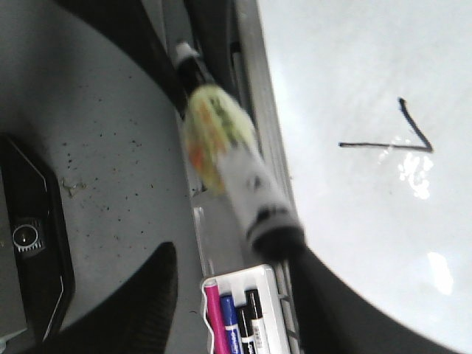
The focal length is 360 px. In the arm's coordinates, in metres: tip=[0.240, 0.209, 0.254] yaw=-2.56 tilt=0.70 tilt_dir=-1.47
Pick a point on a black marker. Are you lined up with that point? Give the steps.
Black marker: pixel (245, 324)
Where the gripper would land if lowered straight down: (241, 267)
Gap right in the image ≈ 0.116 m
Gap up in the image ≈ -0.068 m
Image right, in the arm's axes = (cos(yaw), sin(yaw)) = (cos(-2.56), sin(-2.56)) = (-0.836, -0.549)
Image up, in the arm's axes = (-sin(yaw), cos(yaw)) = (0.549, -0.836)
Move = gap right × image right + gap up × image up = 0.116 × (-0.836, -0.549) + (-0.068) × (0.549, -0.836) = (-0.134, -0.007) m
New position = tip + move = (0.240, 0.209) + (-0.134, -0.007) = (0.106, 0.202) m
Distance to move = √((-0.134)² + (-0.007)²) = 0.134 m
Lined up (within 0.02 m)? 0.134 ≥ 0.02, so no
